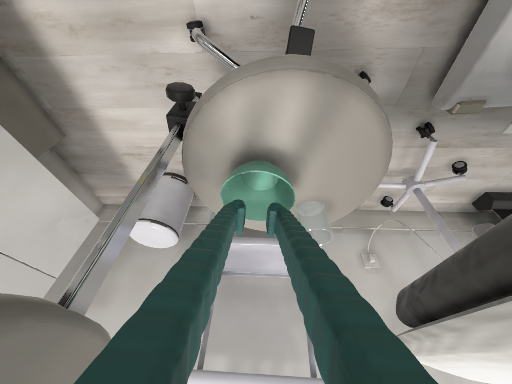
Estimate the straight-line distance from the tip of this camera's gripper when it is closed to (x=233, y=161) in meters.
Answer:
0.103

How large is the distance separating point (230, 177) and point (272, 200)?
11.1cm

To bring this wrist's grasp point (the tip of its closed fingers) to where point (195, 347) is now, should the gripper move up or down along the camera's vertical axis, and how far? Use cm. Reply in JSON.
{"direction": "down", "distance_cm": 2.5}

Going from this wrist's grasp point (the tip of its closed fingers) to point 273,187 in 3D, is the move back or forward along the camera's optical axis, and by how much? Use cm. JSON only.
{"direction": "forward", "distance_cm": 6.2}

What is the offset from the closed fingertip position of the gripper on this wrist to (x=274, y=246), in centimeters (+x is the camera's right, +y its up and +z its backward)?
(7.0, -16.7, -44.0)

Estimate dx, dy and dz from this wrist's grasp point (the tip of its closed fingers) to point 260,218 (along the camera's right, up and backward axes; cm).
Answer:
(0.8, -0.9, -5.5)

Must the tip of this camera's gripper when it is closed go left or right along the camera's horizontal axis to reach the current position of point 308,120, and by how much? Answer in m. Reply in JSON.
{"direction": "right", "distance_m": 0.074}

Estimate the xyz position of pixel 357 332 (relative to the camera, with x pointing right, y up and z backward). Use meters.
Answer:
(0.036, -0.050, -0.070)

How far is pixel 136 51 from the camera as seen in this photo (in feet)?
2.334

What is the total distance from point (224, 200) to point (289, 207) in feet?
0.357

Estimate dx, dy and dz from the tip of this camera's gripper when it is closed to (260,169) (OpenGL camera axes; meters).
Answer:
(0.006, 0.070, 0.027)

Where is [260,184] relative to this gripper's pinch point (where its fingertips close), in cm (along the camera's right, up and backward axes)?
(0.8, 5.3, -6.1)

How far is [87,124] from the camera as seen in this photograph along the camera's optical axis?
37.03 inches

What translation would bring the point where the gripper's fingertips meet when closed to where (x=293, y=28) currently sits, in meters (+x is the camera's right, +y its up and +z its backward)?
(0.072, 0.352, -0.074)

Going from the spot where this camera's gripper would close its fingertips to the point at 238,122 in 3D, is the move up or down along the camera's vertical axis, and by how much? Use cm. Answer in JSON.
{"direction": "up", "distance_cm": 14.0}

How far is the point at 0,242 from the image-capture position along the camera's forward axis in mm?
559

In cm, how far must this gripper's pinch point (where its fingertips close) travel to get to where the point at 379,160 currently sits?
22.6

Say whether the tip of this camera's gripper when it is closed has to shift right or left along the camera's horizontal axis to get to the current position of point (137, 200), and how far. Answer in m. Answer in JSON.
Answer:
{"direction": "left", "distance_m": 0.177}

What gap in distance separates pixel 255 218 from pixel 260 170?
11.6cm

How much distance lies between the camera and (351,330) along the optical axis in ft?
0.233
